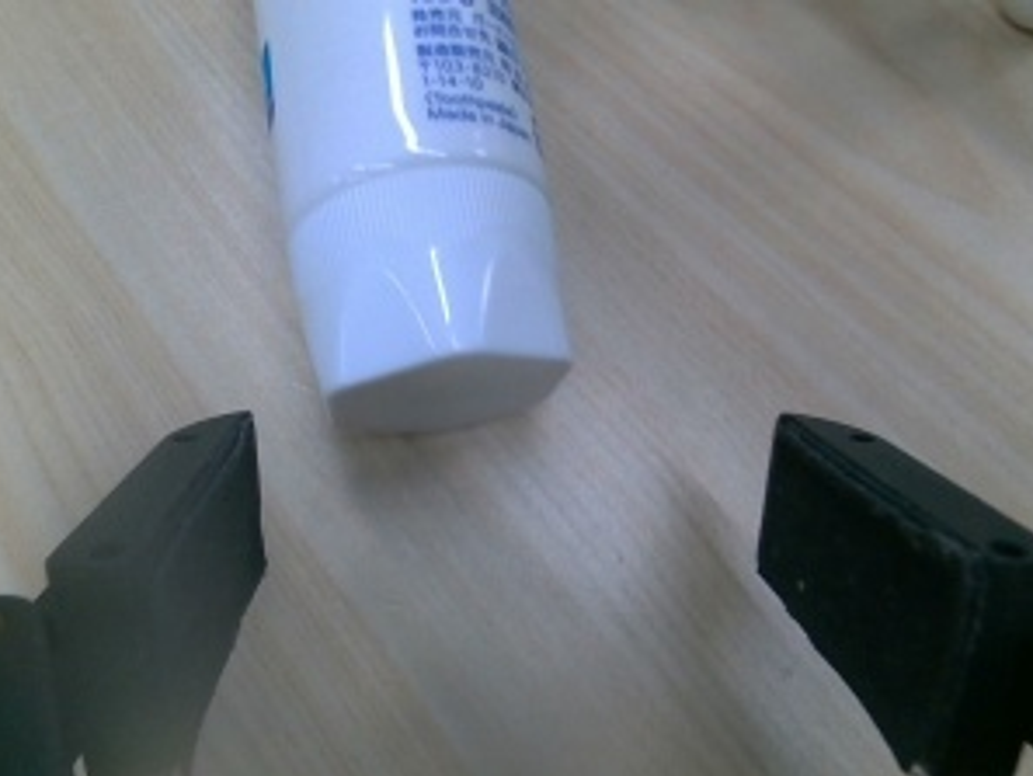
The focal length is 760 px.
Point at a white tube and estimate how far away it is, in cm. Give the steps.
Location: (398, 78)
Opposite edges: (288, 224), (543, 185)
Apparent size = √((543 - 288)² + (224 - 185)²) = 258 px
Physical size ≈ 3.4 cm
Distance from the camera = focal length × physical size / apparent size = 760 × 3.4 / 258 = 10.0 cm
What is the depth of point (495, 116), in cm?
9.8
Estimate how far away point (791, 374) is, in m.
0.127
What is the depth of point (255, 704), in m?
0.114
